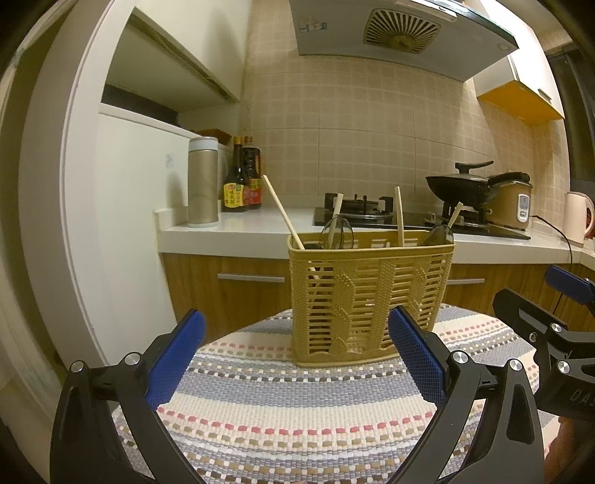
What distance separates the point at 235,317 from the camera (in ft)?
1.618

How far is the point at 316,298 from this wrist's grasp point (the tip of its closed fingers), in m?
0.092

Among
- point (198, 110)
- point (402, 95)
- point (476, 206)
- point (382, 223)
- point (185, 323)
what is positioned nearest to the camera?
point (185, 323)

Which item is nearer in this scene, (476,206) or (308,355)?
(308,355)

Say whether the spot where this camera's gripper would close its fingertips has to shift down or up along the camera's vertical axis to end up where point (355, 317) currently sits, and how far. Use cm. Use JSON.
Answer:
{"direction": "down", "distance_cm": 3.7}

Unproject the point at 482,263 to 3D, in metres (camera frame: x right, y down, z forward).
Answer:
(0.422, 0.037, 0.400)

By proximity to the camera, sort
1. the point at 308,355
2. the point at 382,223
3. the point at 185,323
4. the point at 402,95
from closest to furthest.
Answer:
the point at 185,323, the point at 308,355, the point at 382,223, the point at 402,95

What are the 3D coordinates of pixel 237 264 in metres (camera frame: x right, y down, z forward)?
(-0.124, 0.034, 0.451)

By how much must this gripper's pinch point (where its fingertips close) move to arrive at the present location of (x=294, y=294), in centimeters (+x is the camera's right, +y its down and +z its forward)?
(-0.4, 1.1, 9.2)

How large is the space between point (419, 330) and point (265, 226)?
429 mm

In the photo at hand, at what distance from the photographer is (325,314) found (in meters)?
0.226

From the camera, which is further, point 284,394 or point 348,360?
point 348,360

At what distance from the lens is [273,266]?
17.49 inches

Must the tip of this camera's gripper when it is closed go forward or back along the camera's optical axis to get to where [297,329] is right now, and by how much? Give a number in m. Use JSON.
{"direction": "forward", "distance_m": 0.106}

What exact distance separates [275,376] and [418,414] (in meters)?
0.164

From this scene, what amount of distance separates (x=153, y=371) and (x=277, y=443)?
159 millimetres

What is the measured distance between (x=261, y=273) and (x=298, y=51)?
1.020 m

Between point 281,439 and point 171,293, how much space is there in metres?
0.463

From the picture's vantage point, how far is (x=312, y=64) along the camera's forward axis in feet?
2.705

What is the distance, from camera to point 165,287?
480 millimetres

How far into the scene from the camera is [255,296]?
470mm

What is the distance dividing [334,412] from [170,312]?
479 millimetres

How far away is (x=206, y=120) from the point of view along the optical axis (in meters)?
0.905

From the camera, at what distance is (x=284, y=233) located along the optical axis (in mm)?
421

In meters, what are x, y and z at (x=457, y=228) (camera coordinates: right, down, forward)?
(0.416, -0.049, 0.493)

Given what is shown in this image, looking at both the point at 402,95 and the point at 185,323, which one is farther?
the point at 402,95

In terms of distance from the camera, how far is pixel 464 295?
1.443 ft
